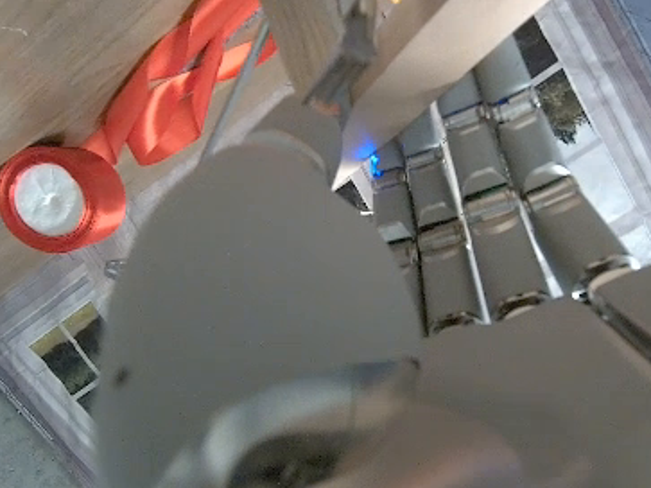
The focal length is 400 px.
> Less than 300 millimeters between the lens and the surface at column 581, row 92? True or false?
false
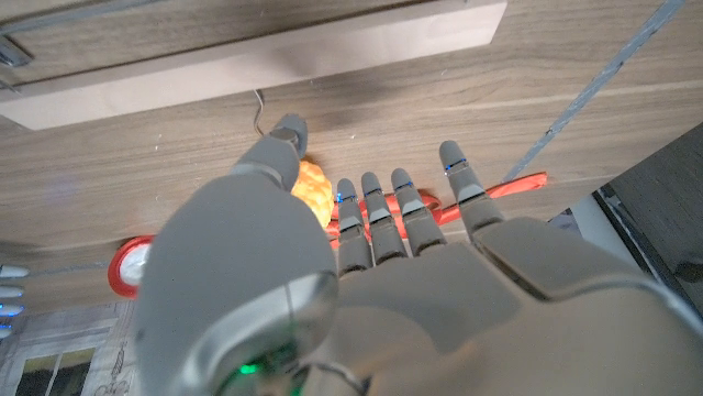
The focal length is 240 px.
> Less than 300 millimeters between the lens and the bar at column 265, row 59? True or false?
true
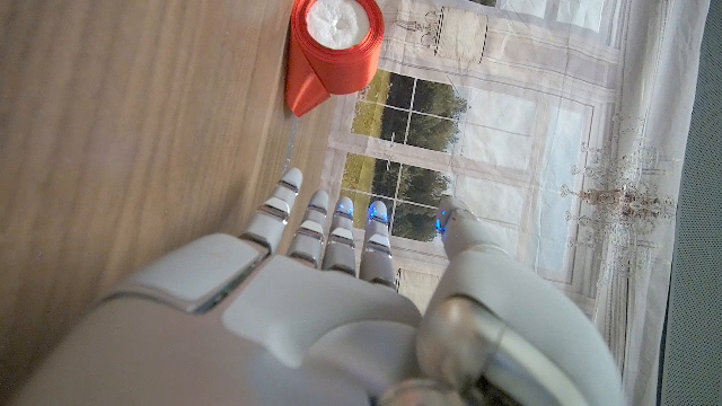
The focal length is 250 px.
> Less than 1100 millimeters between the lens and the surface at column 417, row 244? True or false?
true
